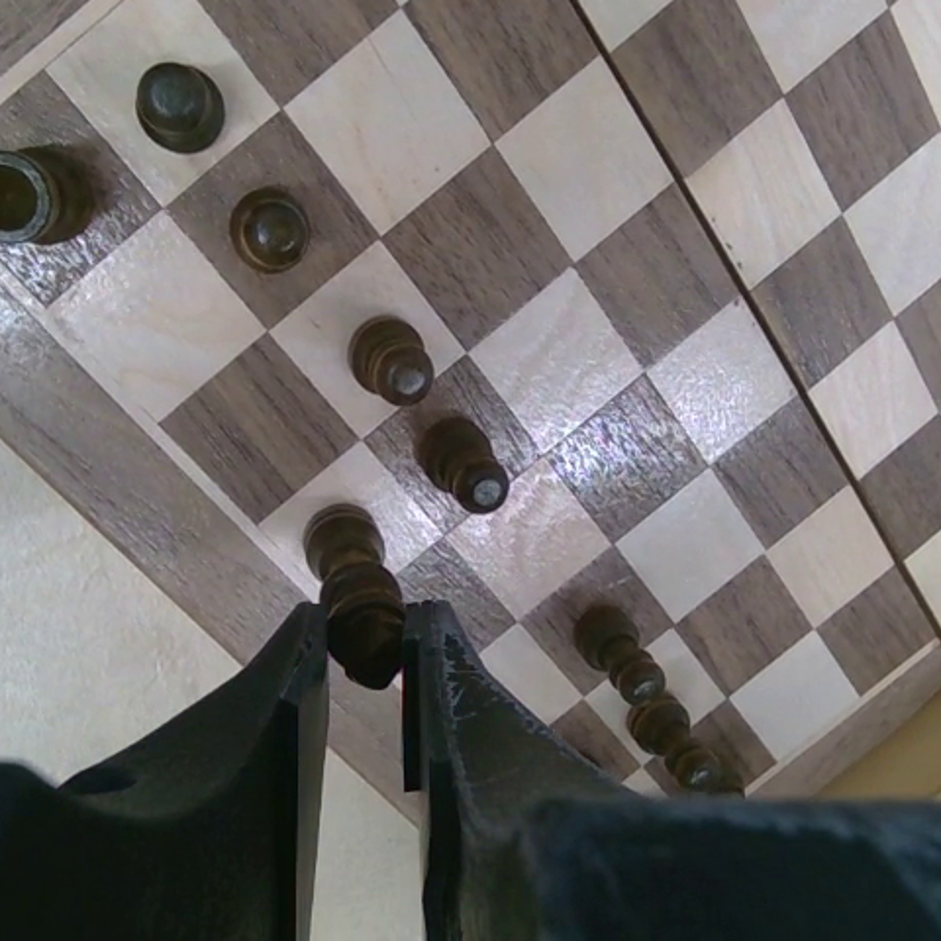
- Does the dark brown pawn at column 457, row 451 have a width larger than 2.6 centimeters?
A. Yes
B. No
- B
